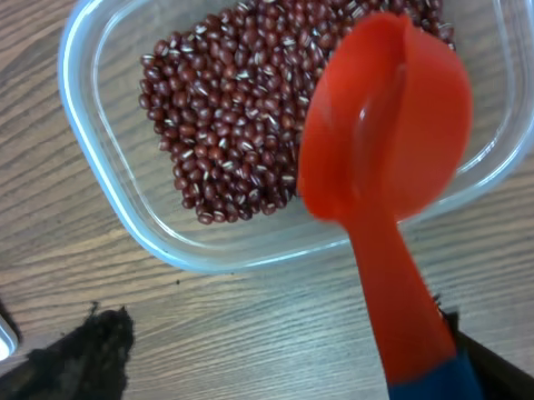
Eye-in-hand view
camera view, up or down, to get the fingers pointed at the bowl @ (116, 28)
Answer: up
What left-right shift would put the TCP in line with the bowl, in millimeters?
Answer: left 88 mm
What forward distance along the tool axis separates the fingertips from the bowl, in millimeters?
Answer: 146 mm
